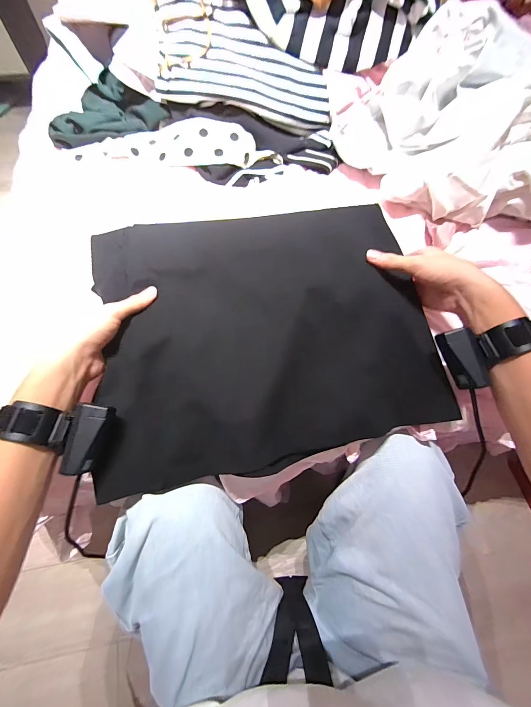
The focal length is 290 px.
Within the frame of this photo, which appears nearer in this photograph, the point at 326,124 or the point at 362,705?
the point at 362,705

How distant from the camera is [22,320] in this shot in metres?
0.468

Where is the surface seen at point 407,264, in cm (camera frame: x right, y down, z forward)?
(18.0, -11.3, 37.4)

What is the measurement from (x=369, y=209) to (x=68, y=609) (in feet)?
3.389

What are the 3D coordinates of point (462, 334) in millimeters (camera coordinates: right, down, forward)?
(221, -21, 332)

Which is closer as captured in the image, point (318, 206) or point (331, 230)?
point (331, 230)

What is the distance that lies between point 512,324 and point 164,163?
2.022 ft

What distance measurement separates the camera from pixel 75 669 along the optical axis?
2.049 feet

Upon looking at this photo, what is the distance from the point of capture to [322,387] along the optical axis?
13.92 inches

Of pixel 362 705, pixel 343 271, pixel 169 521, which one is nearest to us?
pixel 362 705

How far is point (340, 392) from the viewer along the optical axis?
35.1 cm

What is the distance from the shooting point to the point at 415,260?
0.369 m

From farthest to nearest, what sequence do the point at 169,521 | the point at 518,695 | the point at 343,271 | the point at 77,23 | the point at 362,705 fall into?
the point at 518,695, the point at 77,23, the point at 343,271, the point at 169,521, the point at 362,705

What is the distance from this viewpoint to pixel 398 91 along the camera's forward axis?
523 mm

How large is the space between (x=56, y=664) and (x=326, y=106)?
1.269 meters

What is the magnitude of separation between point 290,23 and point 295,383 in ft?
2.066

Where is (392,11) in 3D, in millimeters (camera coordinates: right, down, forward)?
(228, -617, 519)

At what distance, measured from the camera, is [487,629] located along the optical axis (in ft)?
2.341

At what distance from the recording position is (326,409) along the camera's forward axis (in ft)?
1.149

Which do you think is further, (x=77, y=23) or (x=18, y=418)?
(x=77, y=23)

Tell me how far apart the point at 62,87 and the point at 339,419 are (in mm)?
978

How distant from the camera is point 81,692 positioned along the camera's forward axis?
0.613 meters

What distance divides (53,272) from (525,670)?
1.343 meters
